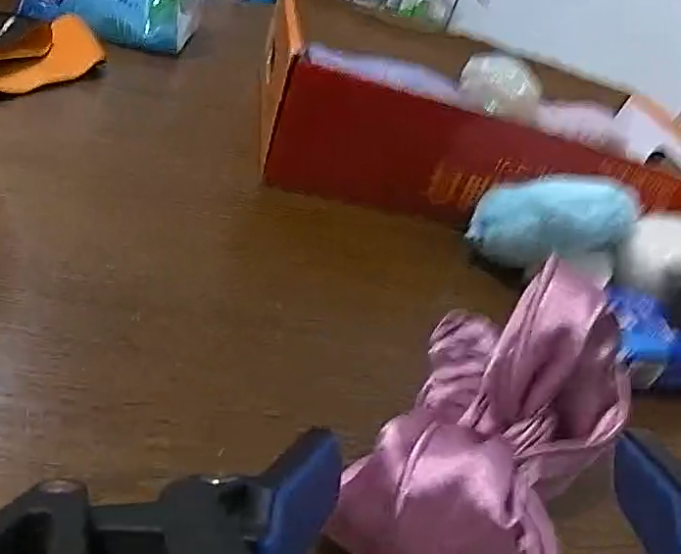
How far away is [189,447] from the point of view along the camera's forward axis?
0.213 m

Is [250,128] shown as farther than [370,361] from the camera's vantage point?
Yes

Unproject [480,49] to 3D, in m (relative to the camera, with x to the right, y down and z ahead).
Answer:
(0.109, -0.185, 0.565)

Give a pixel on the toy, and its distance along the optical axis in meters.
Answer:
[582,218], 0.324 meters

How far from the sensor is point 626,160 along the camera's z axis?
0.387 metres

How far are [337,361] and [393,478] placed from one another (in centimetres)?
11.4

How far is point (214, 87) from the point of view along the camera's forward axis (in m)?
0.480

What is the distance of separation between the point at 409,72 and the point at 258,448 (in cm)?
35.5

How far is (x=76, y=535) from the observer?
8.5 cm

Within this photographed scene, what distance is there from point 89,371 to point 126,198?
0.384 feet

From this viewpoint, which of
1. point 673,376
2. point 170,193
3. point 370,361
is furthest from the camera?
point 170,193

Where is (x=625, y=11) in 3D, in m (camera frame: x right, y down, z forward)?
(0.574, -0.555, 1.361)

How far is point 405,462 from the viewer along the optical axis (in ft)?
0.520

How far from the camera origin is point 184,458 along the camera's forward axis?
0.682 ft

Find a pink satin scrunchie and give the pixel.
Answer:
(484, 453)

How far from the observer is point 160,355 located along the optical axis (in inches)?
9.59

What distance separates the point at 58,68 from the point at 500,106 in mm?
309

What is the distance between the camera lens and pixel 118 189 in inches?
12.82

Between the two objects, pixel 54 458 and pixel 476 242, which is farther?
pixel 476 242
